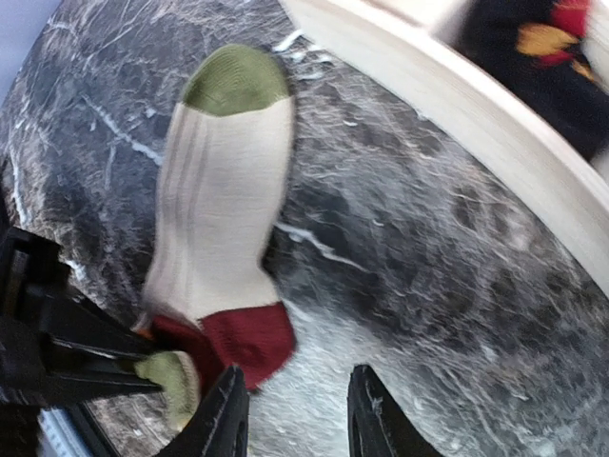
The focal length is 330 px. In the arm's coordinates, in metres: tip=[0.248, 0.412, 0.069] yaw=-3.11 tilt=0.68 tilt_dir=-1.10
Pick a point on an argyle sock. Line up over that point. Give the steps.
Argyle sock: pixel (525, 42)
Going straight down, the gripper lands at: (335, 355)
Offset right in the picture: about 0.090 m
Offset up in the picture: about 0.118 m
Picture right, in the arm's axes = (cos(yaw), sin(yaw)) = (cos(-3.11), sin(-3.11)) = (-1.000, -0.032)
Picture up, in the arm's axes = (-sin(yaw), cos(yaw)) = (0.032, -1.000)
Move = offset right * picture right + offset up * picture up = 0.090 * (-1.000, -0.032) + 0.118 * (0.032, -1.000) = (-0.086, -0.121) m
Target = tip + move = (0.248, 0.412) + (-0.086, -0.121) = (0.162, 0.291) m
Length of the move = sqrt((-0.086)^2 + (-0.121)^2) = 0.148 m
Lined up before the move (within 0.02 m)? 0.148 >= 0.02, so no
